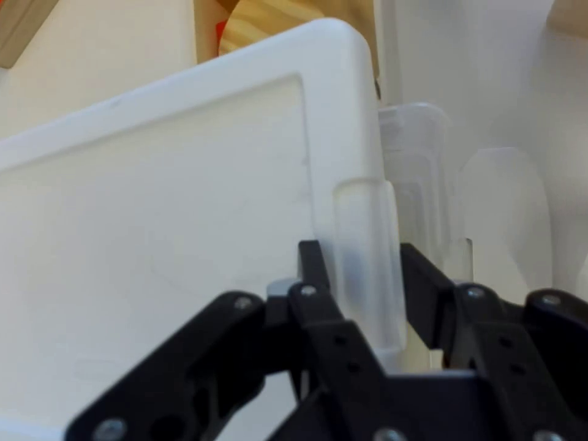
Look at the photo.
The lid at (143,233) — depth? Measure in cm. No need to be exact.
Answer: about 21 centimetres
The point at (40,252) — depth? Measure in cm. No need to be exact.
Answer: about 24 centimetres
The point at (508,294) — depth? Measure in cm. No need to be exact.
Answer: about 29 centimetres
The point at (143,41) — depth? Measure in cm. No need to be exact.
Answer: about 40 centimetres
The point at (107,107) — depth? Measure in cm. No need to be exact.
Answer: about 22 centimetres
The point at (21,31) — depth? Measure in cm. No need to be exact.
Answer: about 43 centimetres
How far into the scene is the point at (255,145), counting from the camera? Measure in cm. No need to be exact.
Answer: about 18 centimetres
What distance separates the point at (580,78) from the camera? Measure in cm. No need to be exact.
Answer: about 28 centimetres
